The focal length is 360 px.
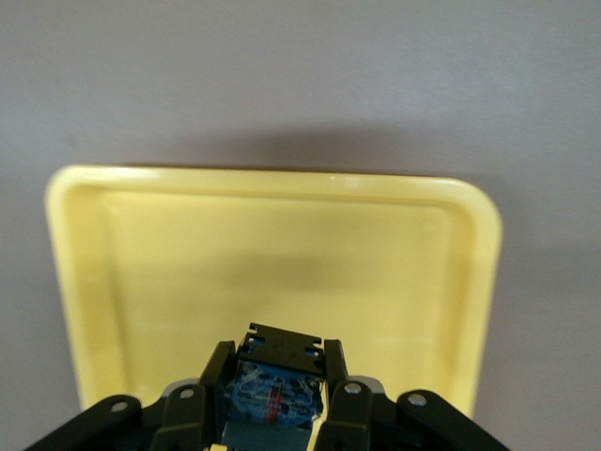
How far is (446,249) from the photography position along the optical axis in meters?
0.264

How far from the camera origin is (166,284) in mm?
319

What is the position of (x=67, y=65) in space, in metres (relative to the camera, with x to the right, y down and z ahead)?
(-0.184, -0.127, 0.282)

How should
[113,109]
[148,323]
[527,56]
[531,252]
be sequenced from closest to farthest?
[527,56] → [531,252] → [113,109] → [148,323]

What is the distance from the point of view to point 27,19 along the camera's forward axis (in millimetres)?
278

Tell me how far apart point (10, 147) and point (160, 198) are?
142 millimetres

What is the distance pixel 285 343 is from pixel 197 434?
0.071m

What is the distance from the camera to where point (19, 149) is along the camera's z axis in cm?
30.9

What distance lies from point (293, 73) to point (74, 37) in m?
0.173

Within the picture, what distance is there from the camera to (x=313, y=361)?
0.145 meters

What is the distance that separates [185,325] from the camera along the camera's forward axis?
1.070ft

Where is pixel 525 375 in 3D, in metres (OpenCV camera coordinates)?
(0.173, 0.115, 0.280)

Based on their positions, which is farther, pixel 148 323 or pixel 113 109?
pixel 148 323

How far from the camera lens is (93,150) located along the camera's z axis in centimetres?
29.7

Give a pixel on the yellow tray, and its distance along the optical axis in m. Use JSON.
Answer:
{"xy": [272, 253], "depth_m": 0.292}

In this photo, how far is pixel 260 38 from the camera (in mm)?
251

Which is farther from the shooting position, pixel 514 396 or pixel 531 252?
pixel 514 396

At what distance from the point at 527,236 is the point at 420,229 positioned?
7.3cm
